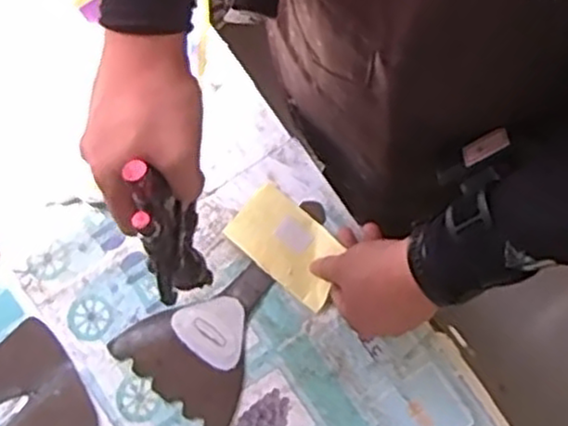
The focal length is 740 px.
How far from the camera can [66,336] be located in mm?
652

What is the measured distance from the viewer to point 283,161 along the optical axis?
67.5 cm

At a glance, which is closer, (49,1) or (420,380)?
(420,380)

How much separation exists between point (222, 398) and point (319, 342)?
0.10 metres

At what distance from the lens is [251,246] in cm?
65.2

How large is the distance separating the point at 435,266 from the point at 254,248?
0.21m

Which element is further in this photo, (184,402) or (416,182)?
(184,402)

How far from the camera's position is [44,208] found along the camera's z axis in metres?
0.68

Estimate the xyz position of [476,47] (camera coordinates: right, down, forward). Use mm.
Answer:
(93, -80, 361)

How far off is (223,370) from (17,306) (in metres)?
0.19

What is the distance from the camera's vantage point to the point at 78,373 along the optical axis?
64.4 cm

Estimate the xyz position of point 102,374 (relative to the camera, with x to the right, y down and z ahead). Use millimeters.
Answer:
(-159, 141, 643)

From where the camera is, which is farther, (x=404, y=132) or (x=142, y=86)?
(x=404, y=132)

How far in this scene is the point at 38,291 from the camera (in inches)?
26.03

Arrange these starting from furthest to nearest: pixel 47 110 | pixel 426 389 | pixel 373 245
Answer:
1. pixel 47 110
2. pixel 426 389
3. pixel 373 245

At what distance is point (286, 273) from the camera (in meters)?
0.65

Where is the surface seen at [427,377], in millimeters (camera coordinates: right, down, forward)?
(122, 140, 627)

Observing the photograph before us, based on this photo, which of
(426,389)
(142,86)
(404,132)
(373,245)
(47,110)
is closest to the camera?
(142,86)

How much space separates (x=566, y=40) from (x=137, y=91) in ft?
0.76

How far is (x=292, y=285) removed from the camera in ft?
2.12

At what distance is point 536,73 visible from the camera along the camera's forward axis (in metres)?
0.38

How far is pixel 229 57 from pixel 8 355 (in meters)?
0.33

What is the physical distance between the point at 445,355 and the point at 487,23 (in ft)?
1.18
